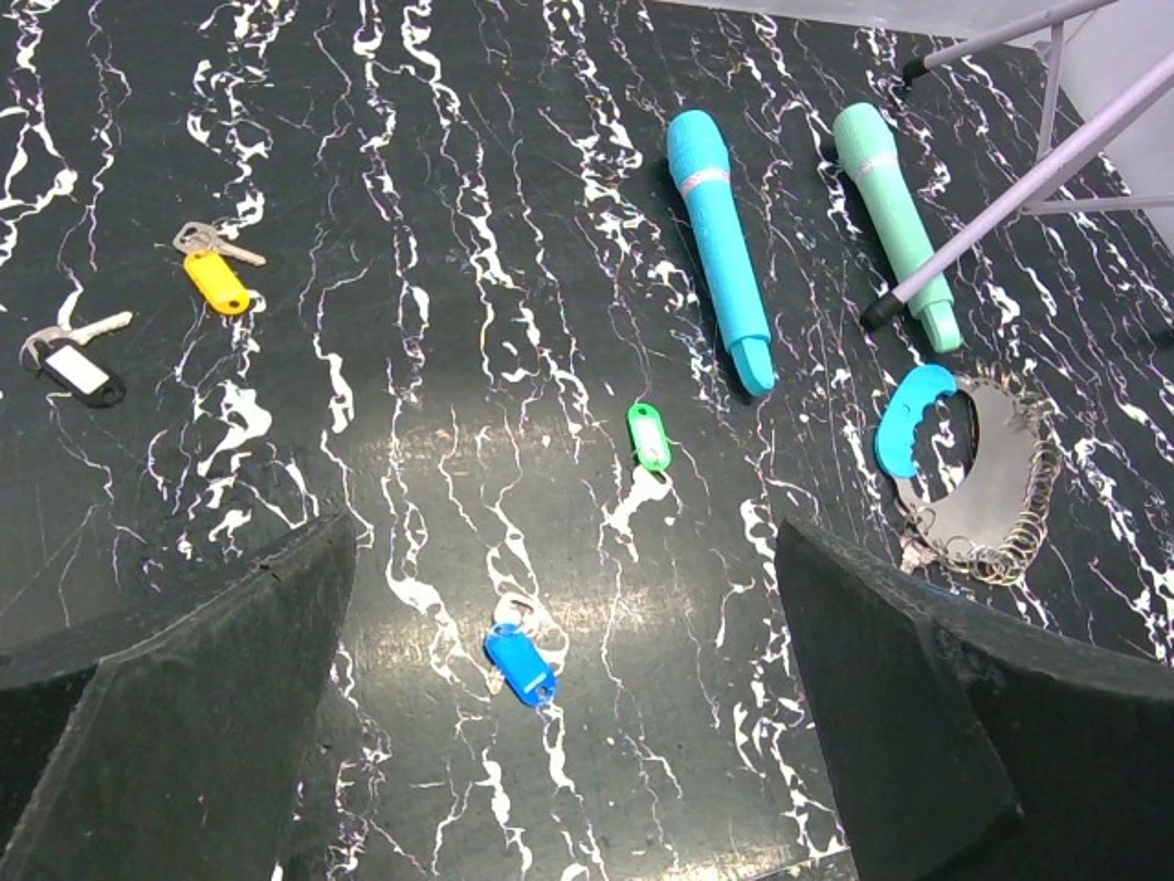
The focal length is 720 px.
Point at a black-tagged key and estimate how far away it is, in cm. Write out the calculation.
Location: (92, 384)
Endpoints: (40, 344), (116, 402)
Size in the image = sqrt((116 - 40)**2 + (402 - 344)**2) = 96 px
Physical size ~ 5.4 cm
Distance = focal length * physical size / size in the image = 720 * 5.4 / 96 = 40.5 cm
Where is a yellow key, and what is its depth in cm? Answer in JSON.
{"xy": [213, 276], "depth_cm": 42.8}
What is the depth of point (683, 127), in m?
0.549
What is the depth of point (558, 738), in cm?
37.3
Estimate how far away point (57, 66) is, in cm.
47.0
